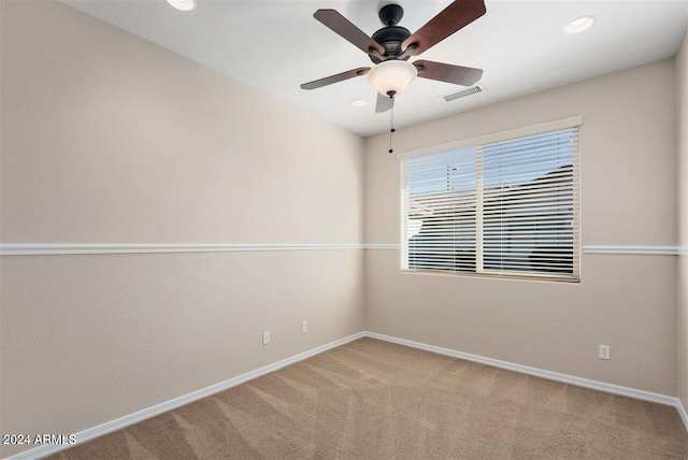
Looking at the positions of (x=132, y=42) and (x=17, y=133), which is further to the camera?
(x=132, y=42)

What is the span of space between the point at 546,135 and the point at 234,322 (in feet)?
10.8

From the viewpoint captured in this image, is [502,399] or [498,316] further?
[498,316]

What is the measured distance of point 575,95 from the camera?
2939 mm

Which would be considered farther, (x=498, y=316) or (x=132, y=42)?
(x=498, y=316)

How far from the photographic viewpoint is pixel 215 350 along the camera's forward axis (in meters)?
2.78

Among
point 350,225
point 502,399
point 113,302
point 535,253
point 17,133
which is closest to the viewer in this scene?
point 17,133

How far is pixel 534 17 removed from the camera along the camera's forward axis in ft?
6.87

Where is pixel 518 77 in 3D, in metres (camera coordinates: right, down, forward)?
(1.48, -1.29, 2.86)

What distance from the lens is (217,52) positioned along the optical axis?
252 cm

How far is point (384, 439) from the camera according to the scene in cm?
211

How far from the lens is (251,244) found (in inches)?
121

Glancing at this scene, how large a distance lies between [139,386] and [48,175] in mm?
1468

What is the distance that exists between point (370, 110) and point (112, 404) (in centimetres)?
327

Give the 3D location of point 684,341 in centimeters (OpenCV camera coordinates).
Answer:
(236, 77, 235)

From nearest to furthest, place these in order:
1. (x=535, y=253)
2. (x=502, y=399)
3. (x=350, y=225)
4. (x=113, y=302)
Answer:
(x=113, y=302) < (x=502, y=399) < (x=535, y=253) < (x=350, y=225)

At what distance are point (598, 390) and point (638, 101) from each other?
2343 mm

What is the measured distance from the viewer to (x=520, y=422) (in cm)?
229

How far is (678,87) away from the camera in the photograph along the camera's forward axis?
8.03 ft

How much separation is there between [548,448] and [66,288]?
9.96ft

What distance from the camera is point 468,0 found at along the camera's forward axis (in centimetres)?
146

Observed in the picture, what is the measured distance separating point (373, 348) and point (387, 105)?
2.63m

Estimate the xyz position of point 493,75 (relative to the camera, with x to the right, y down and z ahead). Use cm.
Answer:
(126, -129, 283)
